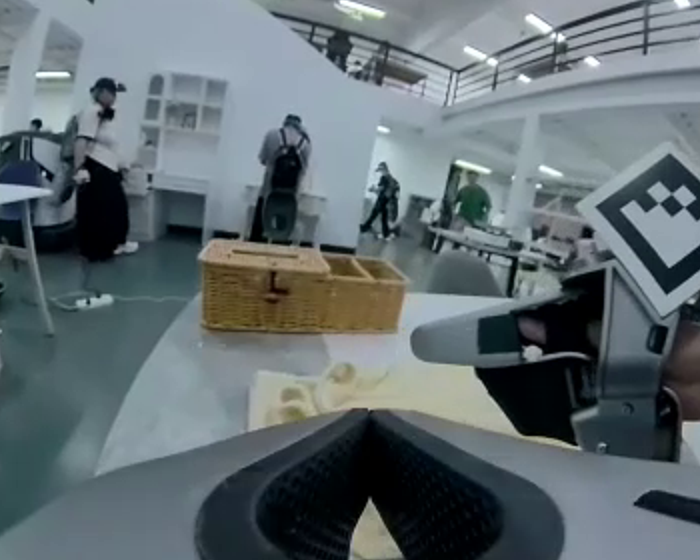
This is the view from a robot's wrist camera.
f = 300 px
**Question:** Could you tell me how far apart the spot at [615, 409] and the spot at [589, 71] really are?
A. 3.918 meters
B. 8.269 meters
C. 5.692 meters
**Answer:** A

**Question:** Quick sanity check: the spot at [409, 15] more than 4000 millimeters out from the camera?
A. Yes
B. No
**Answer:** A

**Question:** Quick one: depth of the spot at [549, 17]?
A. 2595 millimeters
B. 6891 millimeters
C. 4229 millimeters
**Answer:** C

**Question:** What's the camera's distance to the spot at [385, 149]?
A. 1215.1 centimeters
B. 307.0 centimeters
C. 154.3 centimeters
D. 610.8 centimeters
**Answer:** D

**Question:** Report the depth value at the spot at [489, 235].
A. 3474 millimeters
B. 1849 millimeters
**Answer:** B

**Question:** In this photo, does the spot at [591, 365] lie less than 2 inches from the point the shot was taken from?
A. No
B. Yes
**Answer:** A

